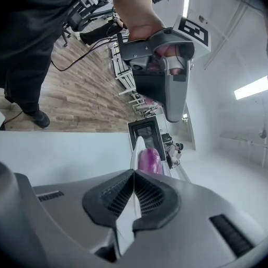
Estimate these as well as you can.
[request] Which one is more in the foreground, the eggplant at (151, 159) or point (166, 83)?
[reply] point (166, 83)
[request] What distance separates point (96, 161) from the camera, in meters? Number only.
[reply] 0.274
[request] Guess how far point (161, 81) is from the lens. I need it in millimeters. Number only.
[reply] 125
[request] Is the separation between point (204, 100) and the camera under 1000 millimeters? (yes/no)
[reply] no
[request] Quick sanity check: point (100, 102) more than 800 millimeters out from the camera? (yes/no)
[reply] yes
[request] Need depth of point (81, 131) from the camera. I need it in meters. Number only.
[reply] 1.033
